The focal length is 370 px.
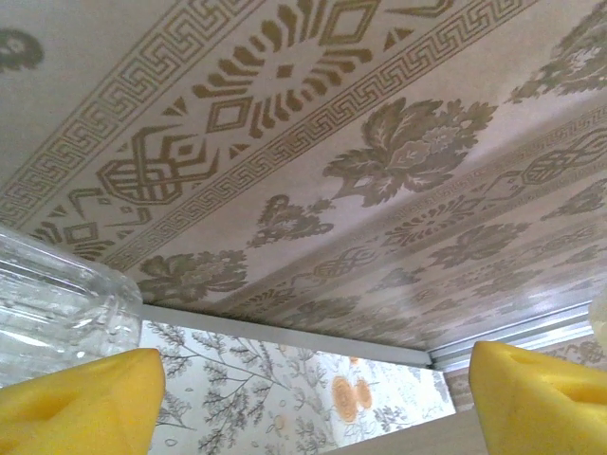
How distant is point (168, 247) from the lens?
0.594 feet

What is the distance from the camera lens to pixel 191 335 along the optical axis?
22.2 centimetres

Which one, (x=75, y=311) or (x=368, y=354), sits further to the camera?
(x=368, y=354)

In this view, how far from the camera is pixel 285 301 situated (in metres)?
0.281

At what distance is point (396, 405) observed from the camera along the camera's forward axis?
413 millimetres

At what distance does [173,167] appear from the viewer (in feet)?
0.443

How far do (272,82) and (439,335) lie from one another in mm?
511

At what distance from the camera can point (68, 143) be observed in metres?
0.117

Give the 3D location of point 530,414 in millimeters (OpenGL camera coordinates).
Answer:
(42, -35, -68)

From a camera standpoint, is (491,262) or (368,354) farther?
(368,354)

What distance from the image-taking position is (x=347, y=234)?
0.684ft

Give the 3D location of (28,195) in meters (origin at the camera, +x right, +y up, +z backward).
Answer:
(-0.101, 0.012, -0.132)

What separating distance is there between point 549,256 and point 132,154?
33.9 cm

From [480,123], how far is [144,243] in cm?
15.7

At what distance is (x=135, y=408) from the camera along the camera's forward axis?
0.268ft

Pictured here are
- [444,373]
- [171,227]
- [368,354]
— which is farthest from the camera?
[444,373]

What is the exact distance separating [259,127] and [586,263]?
0.380 m
